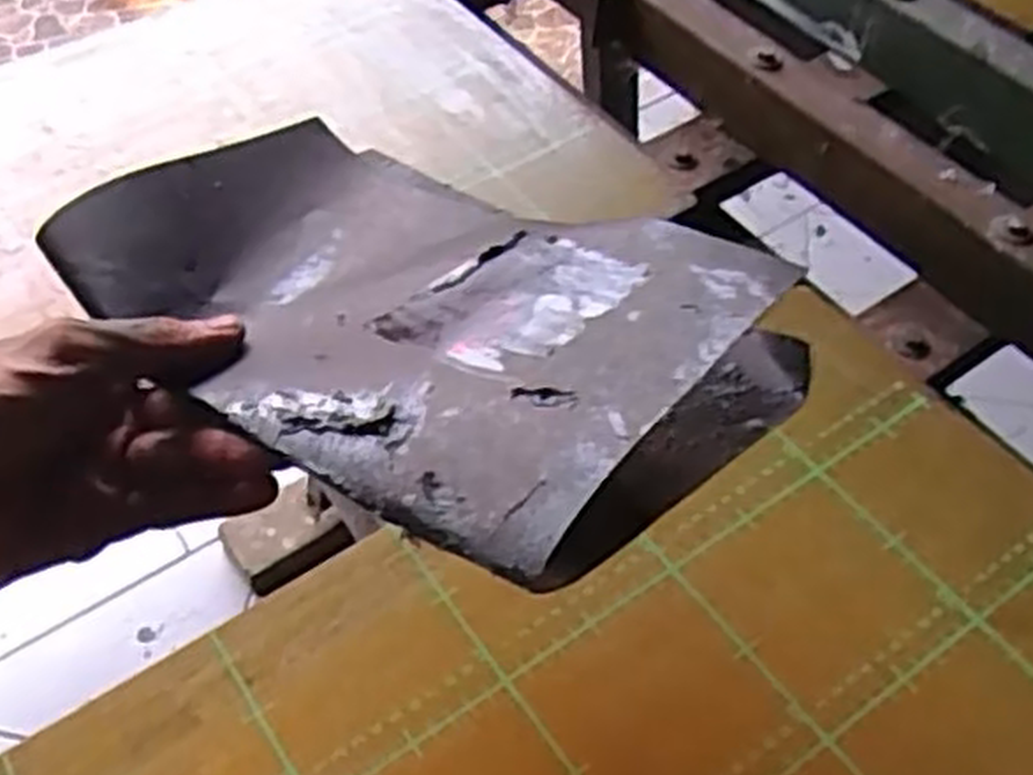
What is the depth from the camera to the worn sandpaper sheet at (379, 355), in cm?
38.6
